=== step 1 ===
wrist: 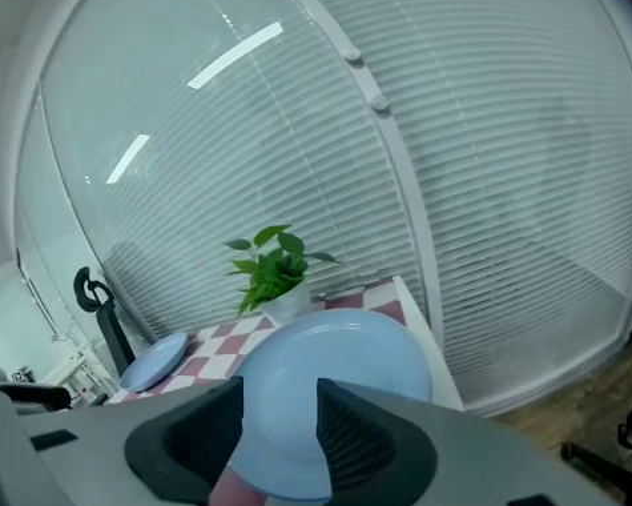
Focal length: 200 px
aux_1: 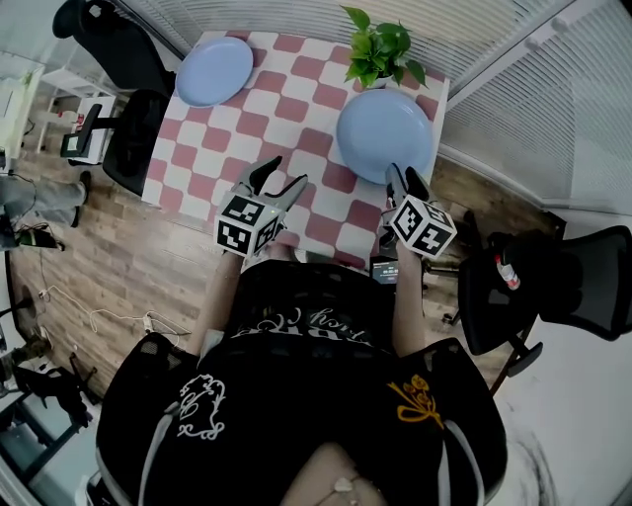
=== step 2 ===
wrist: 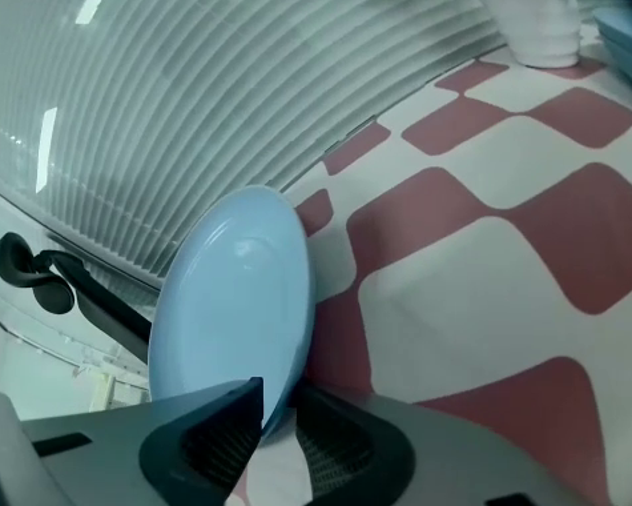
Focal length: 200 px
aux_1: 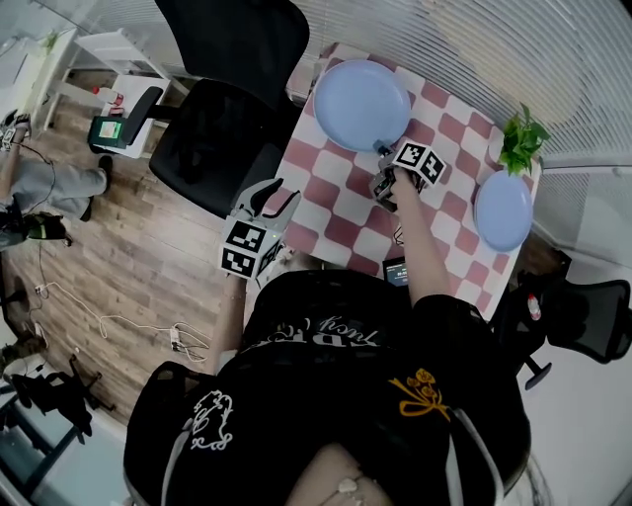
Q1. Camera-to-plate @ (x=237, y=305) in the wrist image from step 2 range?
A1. 15.9 centimeters

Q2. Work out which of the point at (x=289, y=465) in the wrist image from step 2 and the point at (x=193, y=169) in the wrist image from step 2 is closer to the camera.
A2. The point at (x=289, y=465) in the wrist image from step 2

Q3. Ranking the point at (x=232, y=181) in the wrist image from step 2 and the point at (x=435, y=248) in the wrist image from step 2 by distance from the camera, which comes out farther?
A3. The point at (x=232, y=181) in the wrist image from step 2

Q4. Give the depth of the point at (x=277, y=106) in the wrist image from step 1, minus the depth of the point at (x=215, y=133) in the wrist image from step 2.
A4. 12.7 centimeters

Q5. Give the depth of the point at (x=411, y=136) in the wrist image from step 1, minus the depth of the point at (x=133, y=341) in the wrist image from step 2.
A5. 13.1 centimeters

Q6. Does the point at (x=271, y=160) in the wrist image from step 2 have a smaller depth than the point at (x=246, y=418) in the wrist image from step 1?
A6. No

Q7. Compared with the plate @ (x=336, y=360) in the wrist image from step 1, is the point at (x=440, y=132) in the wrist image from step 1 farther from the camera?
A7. Yes

